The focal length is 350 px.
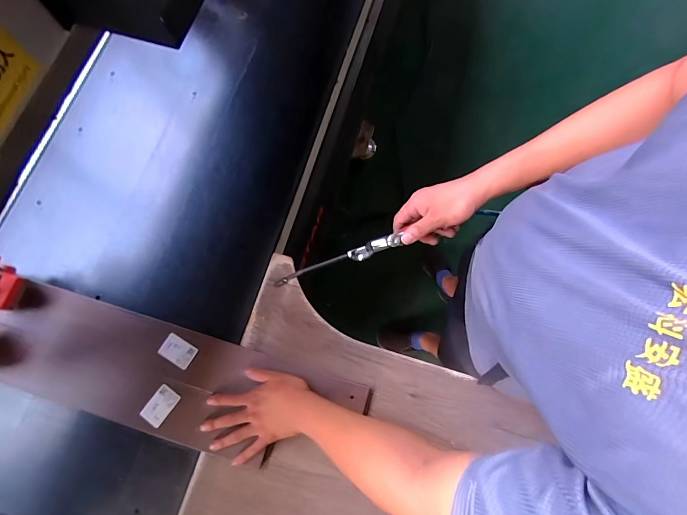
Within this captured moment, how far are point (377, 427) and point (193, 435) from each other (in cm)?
33.7

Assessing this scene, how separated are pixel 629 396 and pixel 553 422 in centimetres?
6.4

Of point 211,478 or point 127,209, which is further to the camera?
point 127,209

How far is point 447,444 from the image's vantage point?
61.3 centimetres

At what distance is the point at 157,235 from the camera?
2.261ft

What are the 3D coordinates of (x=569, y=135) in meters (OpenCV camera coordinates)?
(0.284, -0.153, 0.438)

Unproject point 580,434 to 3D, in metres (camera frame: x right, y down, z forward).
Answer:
(0.148, 0.111, 0.218)

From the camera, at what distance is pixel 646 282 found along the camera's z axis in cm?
22.4

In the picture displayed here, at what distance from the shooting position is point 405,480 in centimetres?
35.5

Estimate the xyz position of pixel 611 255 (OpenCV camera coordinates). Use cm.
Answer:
(20.0, -0.1, 26.0)

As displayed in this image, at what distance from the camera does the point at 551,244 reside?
12.83 inches

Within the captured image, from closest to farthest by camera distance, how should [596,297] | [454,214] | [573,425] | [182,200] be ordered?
[573,425] → [596,297] → [454,214] → [182,200]

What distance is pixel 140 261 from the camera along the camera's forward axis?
67.9 centimetres

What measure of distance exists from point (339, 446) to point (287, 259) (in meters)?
0.356

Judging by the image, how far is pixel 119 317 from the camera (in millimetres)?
637

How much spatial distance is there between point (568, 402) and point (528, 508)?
0.241ft

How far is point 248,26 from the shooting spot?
842 millimetres

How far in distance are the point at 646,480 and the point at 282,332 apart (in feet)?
1.813

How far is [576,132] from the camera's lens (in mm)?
434

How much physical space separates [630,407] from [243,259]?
2.069ft

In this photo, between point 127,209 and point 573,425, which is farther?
point 127,209

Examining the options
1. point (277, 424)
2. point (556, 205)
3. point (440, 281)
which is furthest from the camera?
point (440, 281)
